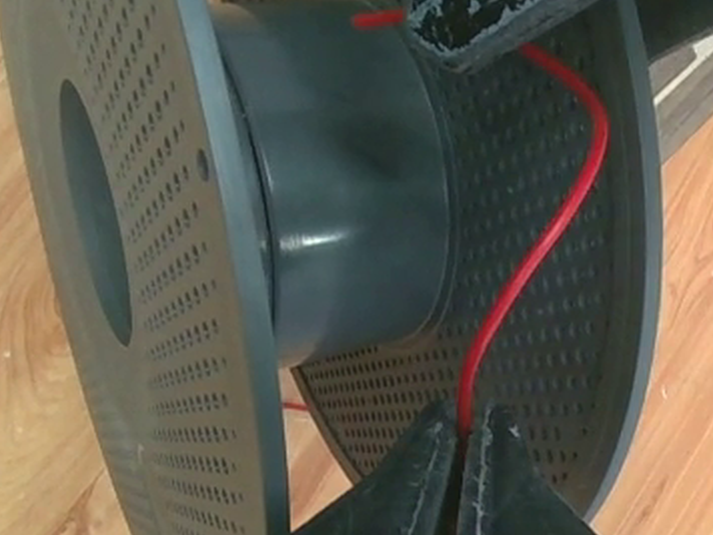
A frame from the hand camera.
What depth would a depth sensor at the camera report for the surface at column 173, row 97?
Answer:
11 centimeters
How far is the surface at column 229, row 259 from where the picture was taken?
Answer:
11 centimeters
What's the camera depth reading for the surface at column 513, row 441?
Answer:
12 centimeters
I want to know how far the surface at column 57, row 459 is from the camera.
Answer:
29 centimeters
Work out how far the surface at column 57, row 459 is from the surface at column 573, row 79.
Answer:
22 centimeters
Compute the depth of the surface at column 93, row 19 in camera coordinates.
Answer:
14 centimeters
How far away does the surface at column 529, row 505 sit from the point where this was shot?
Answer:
9 centimeters
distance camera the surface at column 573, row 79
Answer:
13 centimeters
